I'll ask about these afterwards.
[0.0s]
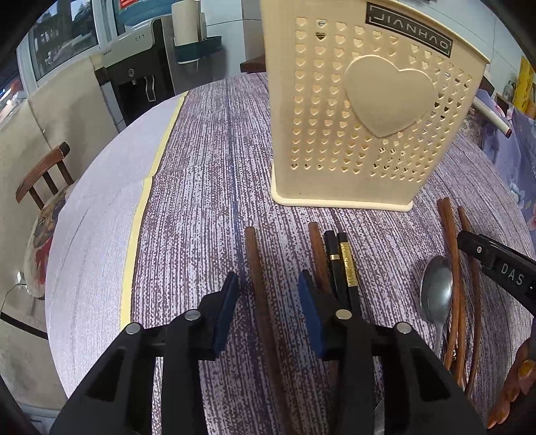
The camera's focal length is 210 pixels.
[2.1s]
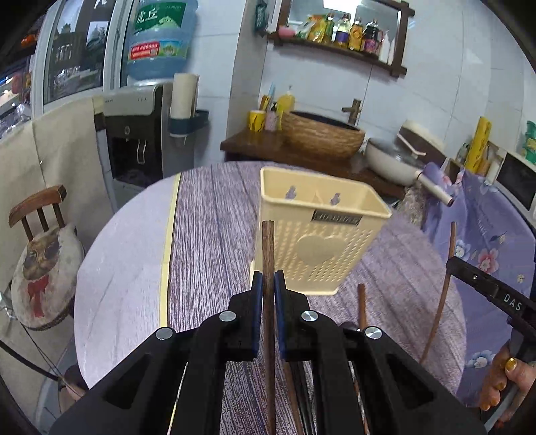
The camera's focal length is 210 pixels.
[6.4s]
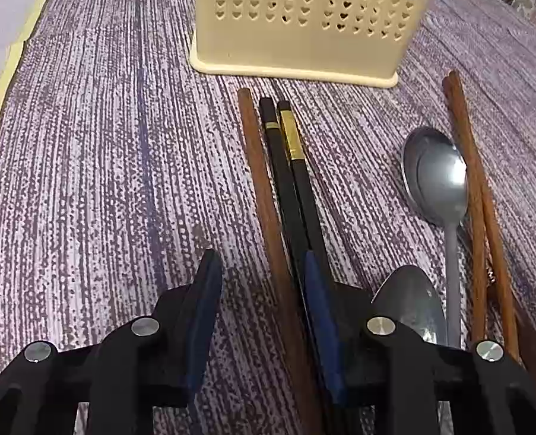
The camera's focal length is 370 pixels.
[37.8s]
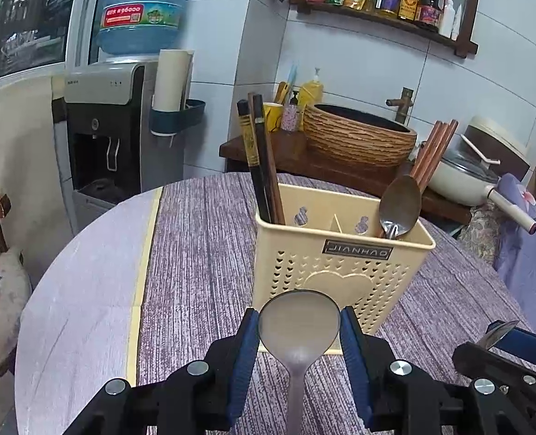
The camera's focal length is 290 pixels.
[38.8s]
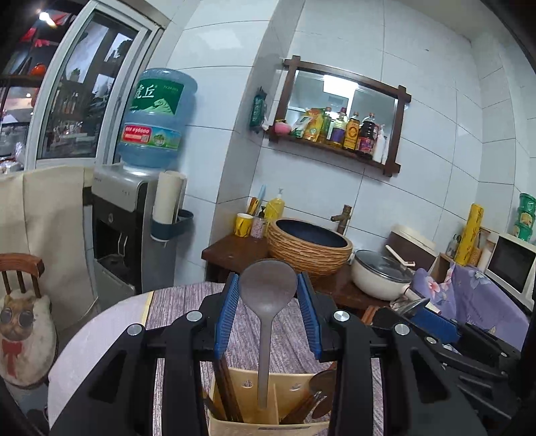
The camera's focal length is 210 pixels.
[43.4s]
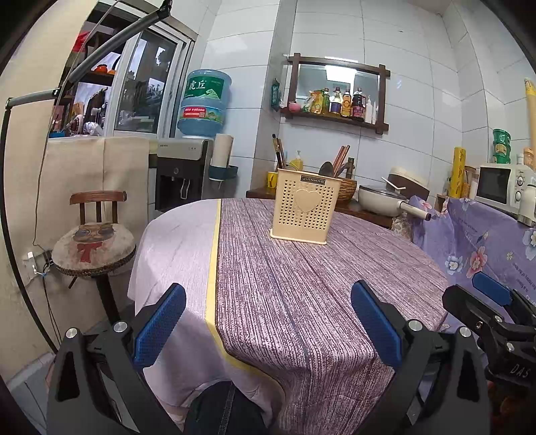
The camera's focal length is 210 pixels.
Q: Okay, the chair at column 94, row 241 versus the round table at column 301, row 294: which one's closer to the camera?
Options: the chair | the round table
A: the round table
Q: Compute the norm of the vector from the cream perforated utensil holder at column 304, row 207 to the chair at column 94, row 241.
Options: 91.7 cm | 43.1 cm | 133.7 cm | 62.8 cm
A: 62.8 cm
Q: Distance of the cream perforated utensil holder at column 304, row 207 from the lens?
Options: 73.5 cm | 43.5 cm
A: 43.5 cm
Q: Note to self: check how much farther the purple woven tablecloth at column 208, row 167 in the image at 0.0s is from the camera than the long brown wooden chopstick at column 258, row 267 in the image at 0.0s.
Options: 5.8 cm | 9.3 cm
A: 5.8 cm
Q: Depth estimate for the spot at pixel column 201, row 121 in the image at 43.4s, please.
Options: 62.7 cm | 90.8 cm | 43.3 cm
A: 90.8 cm
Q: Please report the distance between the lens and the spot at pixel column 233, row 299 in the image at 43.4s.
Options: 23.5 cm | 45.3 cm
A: 23.5 cm
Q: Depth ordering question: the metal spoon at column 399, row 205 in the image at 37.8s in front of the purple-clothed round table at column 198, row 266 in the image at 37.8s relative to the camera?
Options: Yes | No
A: Yes
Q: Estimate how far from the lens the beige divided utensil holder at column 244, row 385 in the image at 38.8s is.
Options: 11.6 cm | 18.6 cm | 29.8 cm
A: 18.6 cm
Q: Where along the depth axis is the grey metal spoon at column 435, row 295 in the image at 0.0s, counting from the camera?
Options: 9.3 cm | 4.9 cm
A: 9.3 cm
